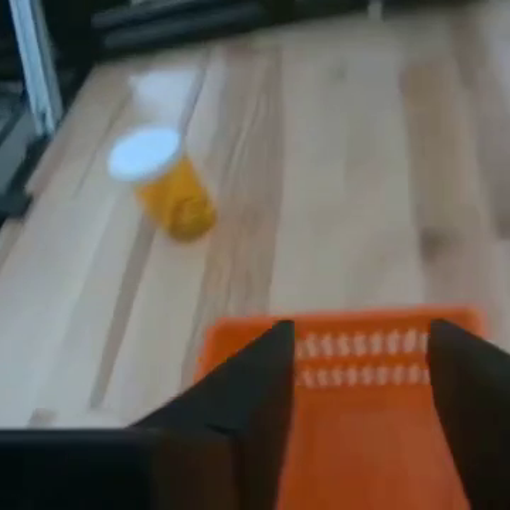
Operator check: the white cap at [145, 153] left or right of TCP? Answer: Left.
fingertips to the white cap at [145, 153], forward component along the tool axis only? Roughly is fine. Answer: 18 cm.
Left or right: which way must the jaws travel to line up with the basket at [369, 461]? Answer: Right.
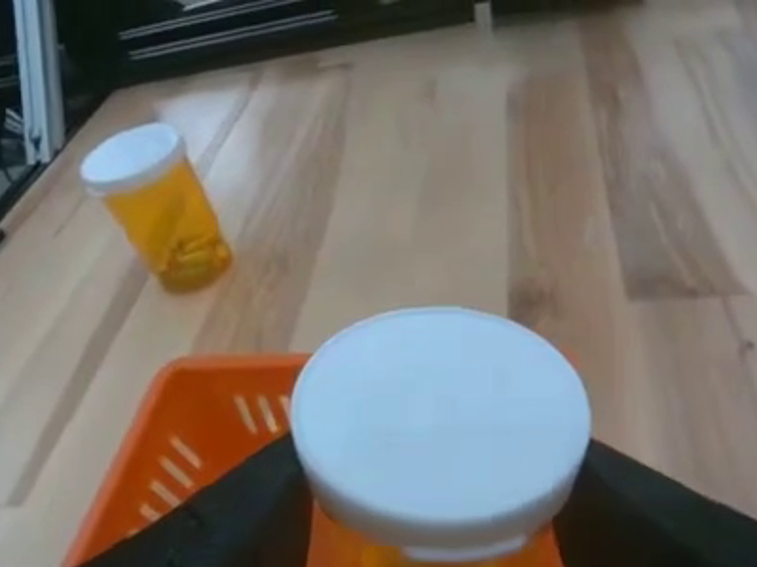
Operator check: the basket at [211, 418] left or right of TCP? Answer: Left.
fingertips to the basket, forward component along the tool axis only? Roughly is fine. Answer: 6 cm.
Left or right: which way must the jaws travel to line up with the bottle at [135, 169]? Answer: Left.
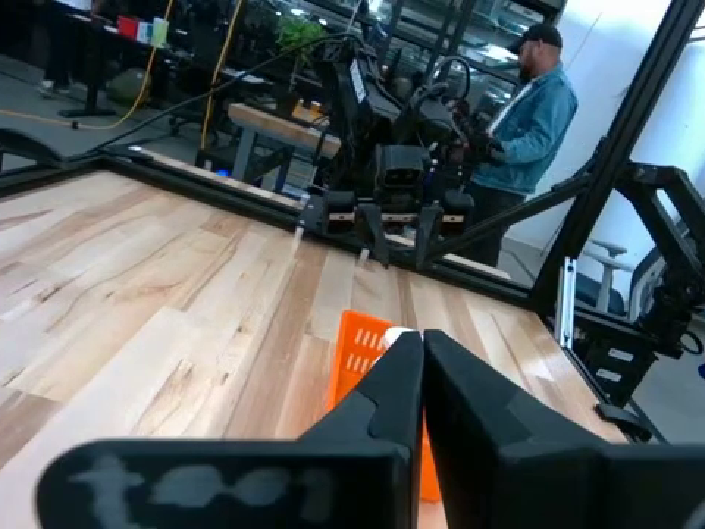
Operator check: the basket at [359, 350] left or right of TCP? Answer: Left.
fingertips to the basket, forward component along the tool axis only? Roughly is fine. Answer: 28 cm.
